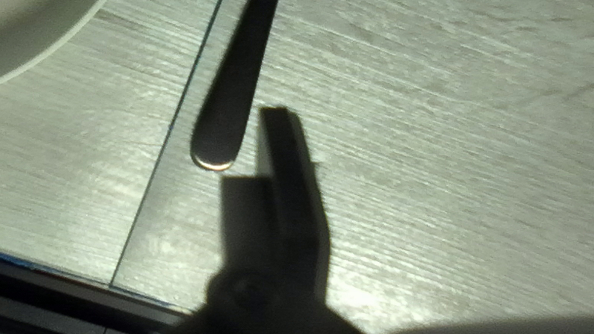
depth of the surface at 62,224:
14.1 in
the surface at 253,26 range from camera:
12.8 in
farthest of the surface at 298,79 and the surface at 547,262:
the surface at 547,262
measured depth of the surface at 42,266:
14.5 in
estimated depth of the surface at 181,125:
13.5 in
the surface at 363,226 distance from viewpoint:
14.8 in
